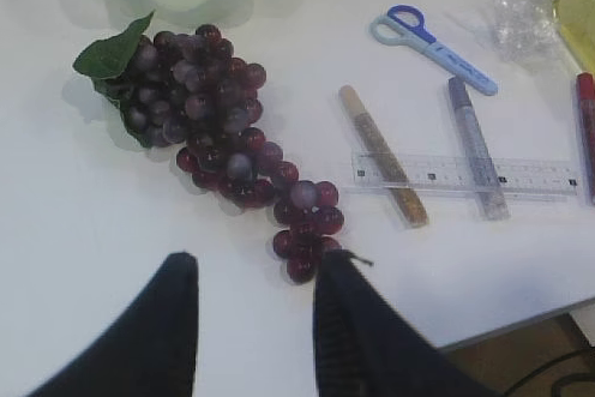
[request] Are my finger tips less than 54 centimetres off from the grape @ (305,192)?
[reply] Yes
[request] How far do the arm's fingertips sit from the green leaf @ (104,58)?
[reply] 32.8 centimetres
